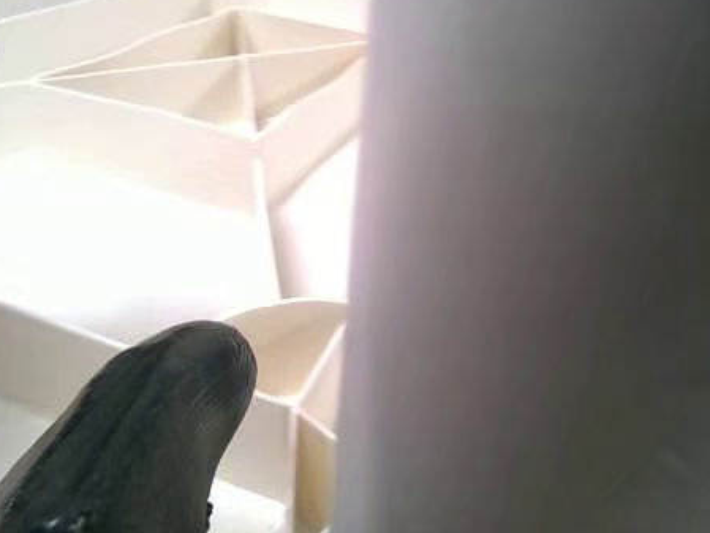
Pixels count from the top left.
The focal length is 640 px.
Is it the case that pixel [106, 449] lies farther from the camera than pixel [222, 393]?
No.

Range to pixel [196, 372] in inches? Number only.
3.0

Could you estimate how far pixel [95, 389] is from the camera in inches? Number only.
2.8

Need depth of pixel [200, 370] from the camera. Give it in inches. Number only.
3.0

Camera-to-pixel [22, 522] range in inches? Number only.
2.3

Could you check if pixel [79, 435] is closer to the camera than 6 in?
Yes.

